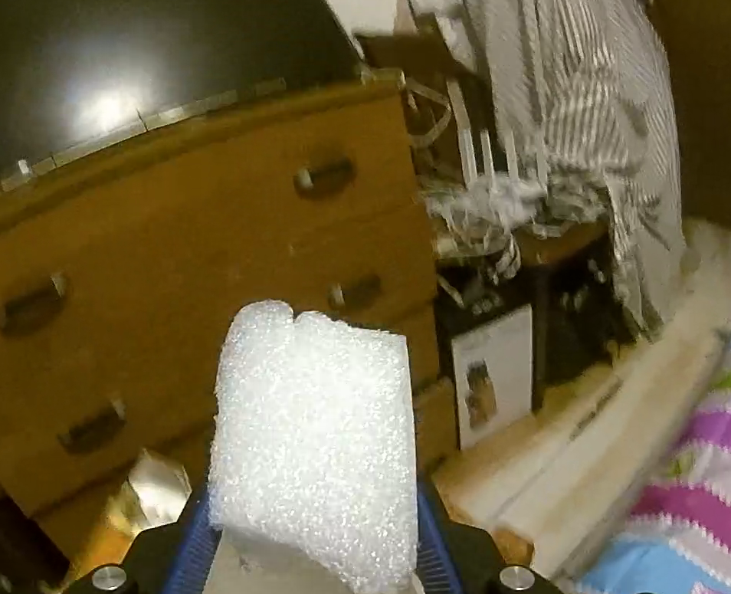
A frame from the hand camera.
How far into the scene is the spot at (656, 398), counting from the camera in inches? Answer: 42.4 inches
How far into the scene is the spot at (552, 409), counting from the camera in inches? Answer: 44.2 inches
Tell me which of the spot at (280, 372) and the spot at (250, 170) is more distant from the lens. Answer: the spot at (250, 170)
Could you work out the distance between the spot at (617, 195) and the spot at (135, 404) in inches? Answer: 45.0 inches
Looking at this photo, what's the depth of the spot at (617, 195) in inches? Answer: 41.6 inches
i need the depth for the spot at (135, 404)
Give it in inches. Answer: 22.5 inches
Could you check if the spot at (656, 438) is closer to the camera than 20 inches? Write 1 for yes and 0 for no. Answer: 0
